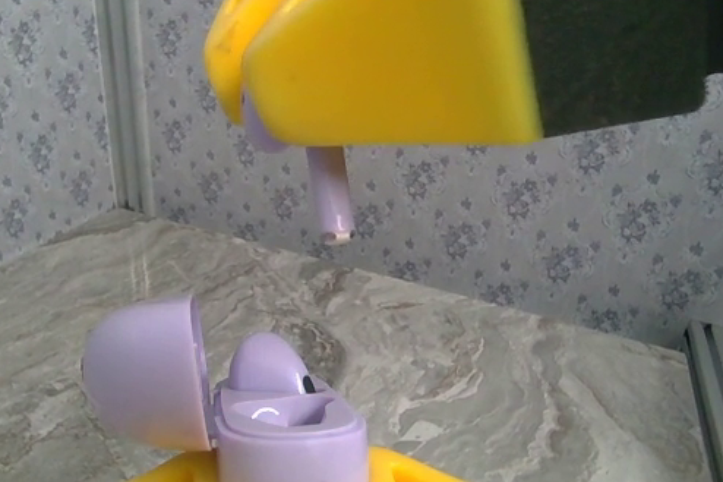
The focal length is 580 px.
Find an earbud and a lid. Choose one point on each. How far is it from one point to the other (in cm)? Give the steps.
Earbud: at (267, 365), depth: about 8.1 cm
Lid: at (147, 387), depth: about 7.0 cm
Difference across the image: about 1.4 cm
Depth difference = 8.1 - 7.0 = 1.1 cm
Straight-line distance = sqrt(difference across the image^2 + depth difference^2) = sqrt(1.4^2 + 1.1^2) = 1.8 cm
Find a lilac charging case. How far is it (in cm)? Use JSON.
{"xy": [286, 435], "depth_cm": 6.9}
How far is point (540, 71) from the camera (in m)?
0.073
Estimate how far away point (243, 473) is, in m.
0.070
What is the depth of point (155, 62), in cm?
76.9
